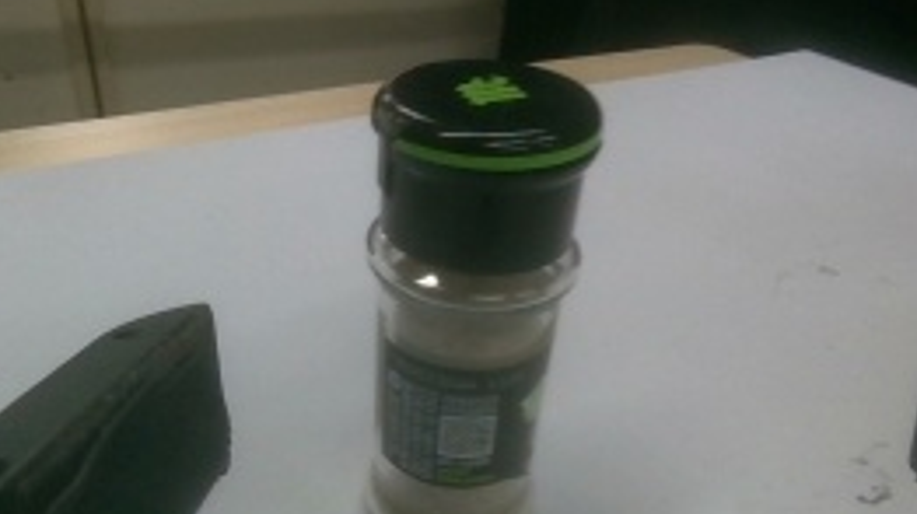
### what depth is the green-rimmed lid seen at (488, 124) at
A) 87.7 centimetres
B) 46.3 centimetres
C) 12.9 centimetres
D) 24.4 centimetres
C

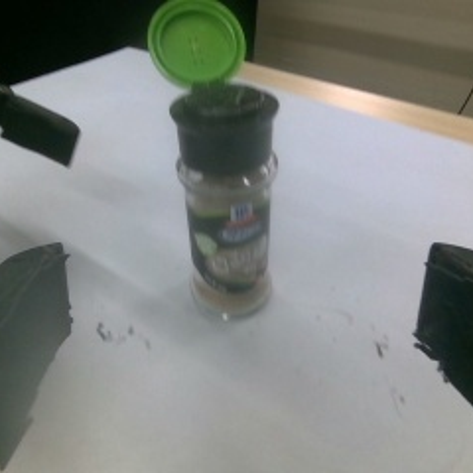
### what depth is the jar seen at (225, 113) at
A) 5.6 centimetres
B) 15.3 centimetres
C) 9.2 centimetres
B

